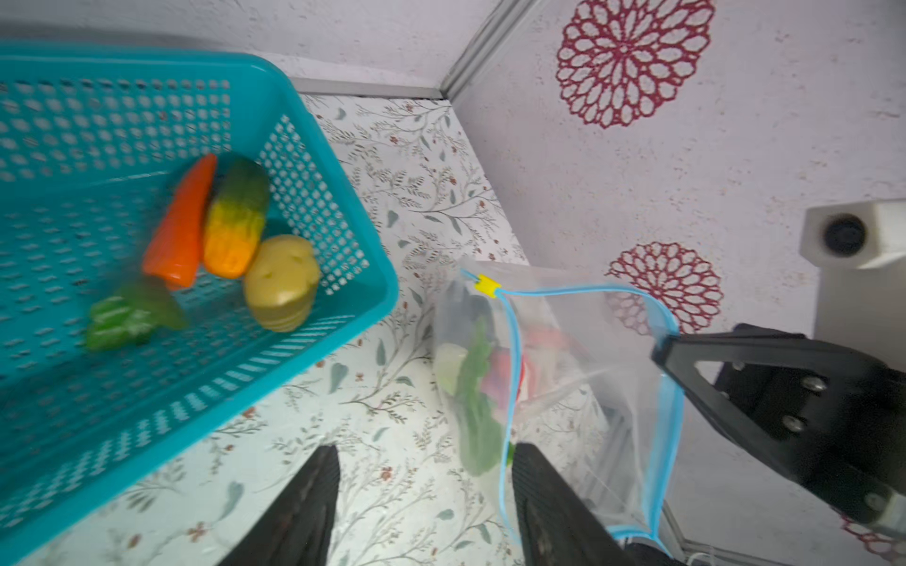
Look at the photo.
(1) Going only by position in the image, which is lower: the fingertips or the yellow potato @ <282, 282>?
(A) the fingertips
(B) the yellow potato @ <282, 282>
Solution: A
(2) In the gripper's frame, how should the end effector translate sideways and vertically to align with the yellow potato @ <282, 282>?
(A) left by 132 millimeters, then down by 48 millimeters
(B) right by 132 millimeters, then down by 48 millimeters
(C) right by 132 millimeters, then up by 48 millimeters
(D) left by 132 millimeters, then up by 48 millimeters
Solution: A
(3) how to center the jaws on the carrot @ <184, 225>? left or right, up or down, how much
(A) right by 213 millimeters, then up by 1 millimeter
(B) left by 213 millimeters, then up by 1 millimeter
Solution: B
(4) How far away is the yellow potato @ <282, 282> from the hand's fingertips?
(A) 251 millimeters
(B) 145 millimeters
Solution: A
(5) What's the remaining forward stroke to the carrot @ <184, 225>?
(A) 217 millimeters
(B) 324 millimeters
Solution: A
